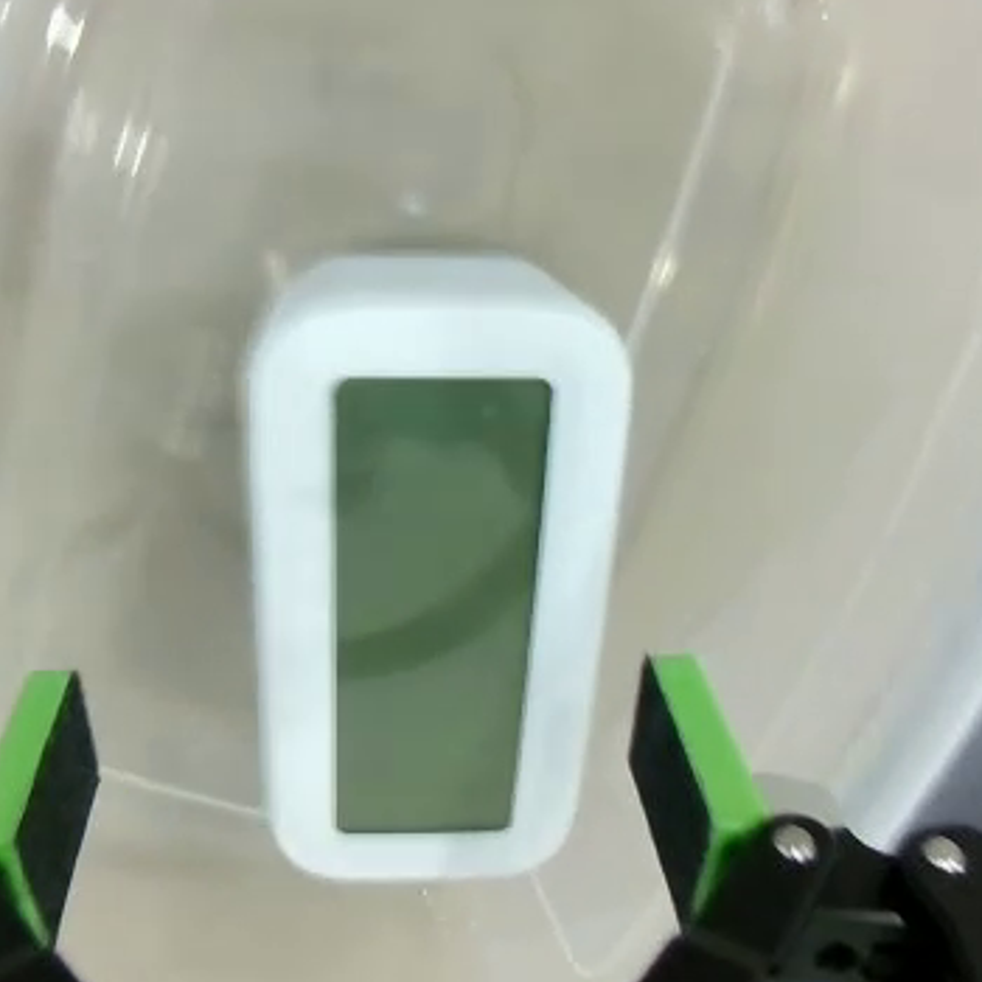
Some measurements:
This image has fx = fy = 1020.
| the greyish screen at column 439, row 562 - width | 4.0 centimetres. |
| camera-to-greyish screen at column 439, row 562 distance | 19.5 centimetres. |
